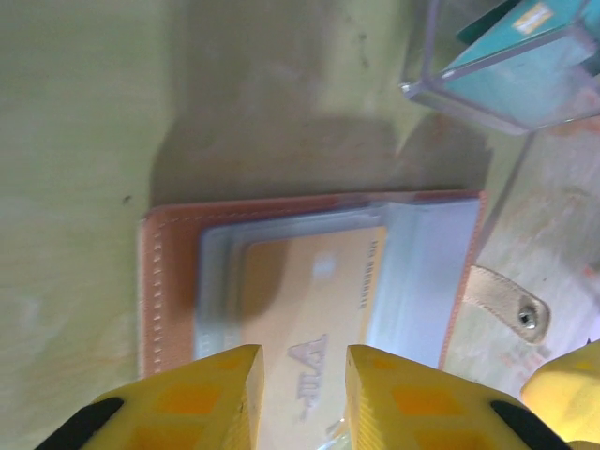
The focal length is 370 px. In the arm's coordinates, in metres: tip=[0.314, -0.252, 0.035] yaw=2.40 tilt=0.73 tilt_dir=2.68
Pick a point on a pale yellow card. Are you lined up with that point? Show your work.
Pale yellow card: at (309, 286)
Going straight down, the gripper lands at: (277, 320)
Error right in the image ≈ 0.011 m
Error up in the image ≈ 0.007 m
Image right, in the arm's axes = (cos(yaw), sin(yaw)) = (cos(2.40), sin(2.40)) = (-0.737, 0.675)
Image up, in the arm's axes = (-sin(yaw), cos(yaw)) = (-0.675, -0.737)
Move = error right × image right + error up × image up = 0.011 × (-0.737, 0.675) + 0.007 × (-0.675, -0.737) = (-0.013, 0.002) m
Goal = tip + move = (0.314, -0.252) + (-0.013, 0.002) = (0.301, -0.250) m
Distance to move = √((-0.013)² + 0.002²) = 0.013 m
Lined up (within 0.02 m)? 0.013 < 0.02, so yes
